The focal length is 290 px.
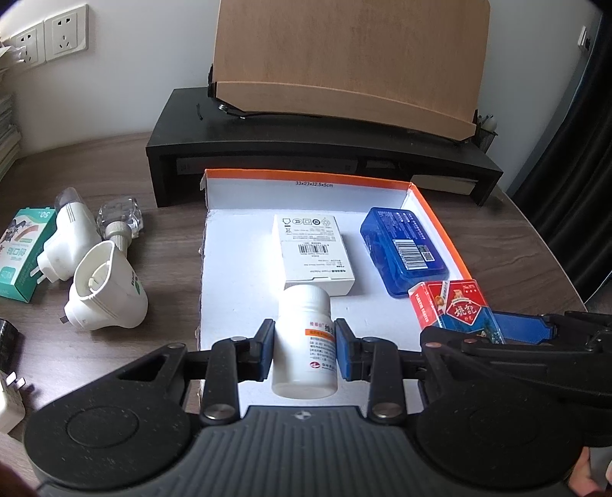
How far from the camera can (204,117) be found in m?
0.28

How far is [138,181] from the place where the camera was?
0.31 m

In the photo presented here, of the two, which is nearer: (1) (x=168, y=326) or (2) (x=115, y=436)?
(2) (x=115, y=436)

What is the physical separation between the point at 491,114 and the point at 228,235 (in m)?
0.67

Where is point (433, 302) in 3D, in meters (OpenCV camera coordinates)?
(0.082, 0.026, 0.168)

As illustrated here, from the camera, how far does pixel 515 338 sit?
6.02 inches

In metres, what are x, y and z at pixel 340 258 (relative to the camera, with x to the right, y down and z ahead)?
(0.030, -0.002, 0.241)

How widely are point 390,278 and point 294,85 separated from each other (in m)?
0.23

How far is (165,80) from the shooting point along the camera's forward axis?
34.1 cm

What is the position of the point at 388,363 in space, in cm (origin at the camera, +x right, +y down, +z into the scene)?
(2.7, 3.3, 8.6)

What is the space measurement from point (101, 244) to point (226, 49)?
23.8cm

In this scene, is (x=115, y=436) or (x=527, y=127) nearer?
(x=115, y=436)

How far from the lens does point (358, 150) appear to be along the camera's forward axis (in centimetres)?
29.3

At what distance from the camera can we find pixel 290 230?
0.821 ft

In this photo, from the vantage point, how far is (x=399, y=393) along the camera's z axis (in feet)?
0.22

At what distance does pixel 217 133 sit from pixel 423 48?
0.30m

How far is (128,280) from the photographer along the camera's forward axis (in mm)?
172

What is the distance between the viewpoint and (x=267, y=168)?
29.5 centimetres

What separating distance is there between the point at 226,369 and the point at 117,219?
0.736 feet

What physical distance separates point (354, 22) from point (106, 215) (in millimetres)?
350

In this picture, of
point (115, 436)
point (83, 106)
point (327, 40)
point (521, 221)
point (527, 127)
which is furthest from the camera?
point (527, 127)

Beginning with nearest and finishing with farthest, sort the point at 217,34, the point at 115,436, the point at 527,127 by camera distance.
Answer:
the point at 115,436 → the point at 217,34 → the point at 527,127

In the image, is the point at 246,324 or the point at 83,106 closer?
the point at 246,324
